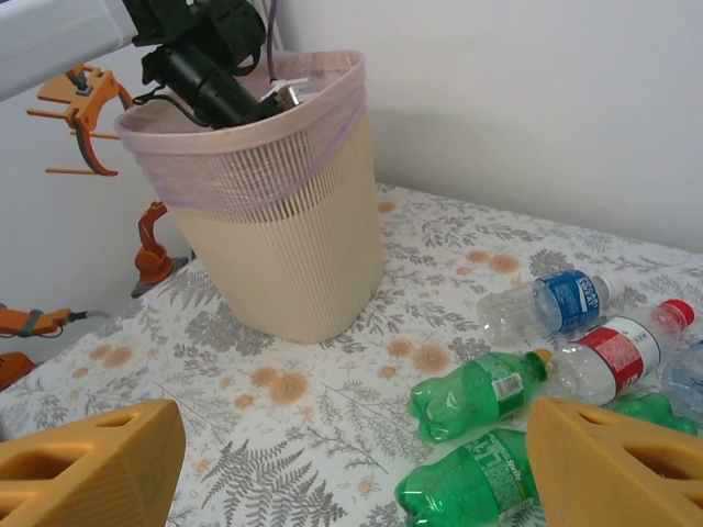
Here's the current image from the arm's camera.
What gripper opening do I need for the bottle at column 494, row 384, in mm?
58 mm
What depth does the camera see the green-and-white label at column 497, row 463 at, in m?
0.341 m
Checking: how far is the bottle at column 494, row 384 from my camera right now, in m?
0.402 m
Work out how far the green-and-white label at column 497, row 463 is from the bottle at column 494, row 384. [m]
0.078 m
